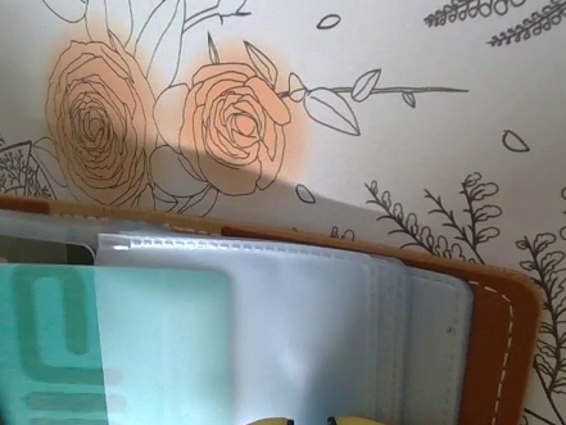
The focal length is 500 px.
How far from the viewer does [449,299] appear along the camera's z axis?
79mm

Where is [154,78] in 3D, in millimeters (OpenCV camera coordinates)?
(-27, -28, 110)

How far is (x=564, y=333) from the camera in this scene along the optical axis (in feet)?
0.240

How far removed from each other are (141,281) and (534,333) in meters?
0.068

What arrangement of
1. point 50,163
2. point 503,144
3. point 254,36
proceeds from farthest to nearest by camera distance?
point 50,163 > point 254,36 > point 503,144

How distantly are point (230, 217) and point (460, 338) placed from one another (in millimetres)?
52

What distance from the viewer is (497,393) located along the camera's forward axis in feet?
0.257

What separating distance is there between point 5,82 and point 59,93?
24mm

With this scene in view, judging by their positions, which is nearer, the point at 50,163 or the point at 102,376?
the point at 102,376

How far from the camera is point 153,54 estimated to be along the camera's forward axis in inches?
4.27

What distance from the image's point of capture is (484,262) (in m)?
0.078

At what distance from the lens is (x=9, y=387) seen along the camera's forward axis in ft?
0.323

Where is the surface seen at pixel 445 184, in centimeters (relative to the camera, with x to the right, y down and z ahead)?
(2.6, -0.4, 7.9)

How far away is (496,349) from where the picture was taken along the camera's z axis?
7.7 cm

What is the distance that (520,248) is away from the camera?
0.075m

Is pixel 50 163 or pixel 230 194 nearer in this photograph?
pixel 230 194

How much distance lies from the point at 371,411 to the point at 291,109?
0.184 feet

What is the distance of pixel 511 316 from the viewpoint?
7.6 centimetres

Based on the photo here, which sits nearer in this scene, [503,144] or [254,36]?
[503,144]

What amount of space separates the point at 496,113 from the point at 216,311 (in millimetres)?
59

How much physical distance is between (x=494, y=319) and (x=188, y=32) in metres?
0.078

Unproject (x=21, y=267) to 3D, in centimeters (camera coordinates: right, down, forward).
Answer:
(-4.8, 1.0, 9.3)

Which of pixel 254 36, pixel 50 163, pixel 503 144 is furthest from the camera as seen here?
pixel 50 163
